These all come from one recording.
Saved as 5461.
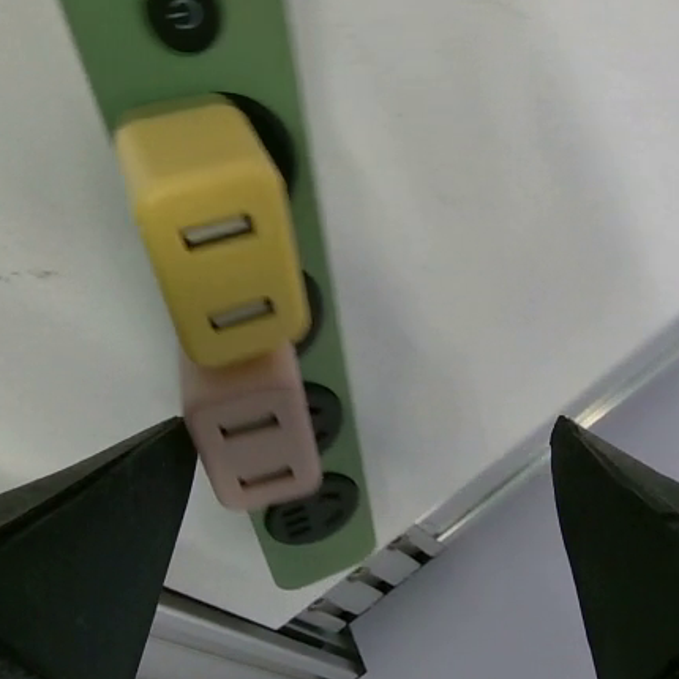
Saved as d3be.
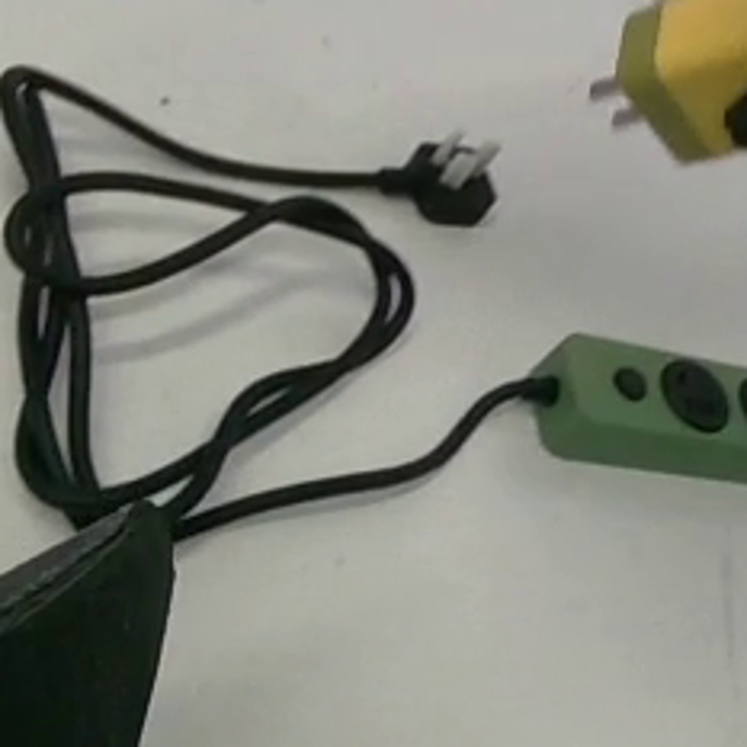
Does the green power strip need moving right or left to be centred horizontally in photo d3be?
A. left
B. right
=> A
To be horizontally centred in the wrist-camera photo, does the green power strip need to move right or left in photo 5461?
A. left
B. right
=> B
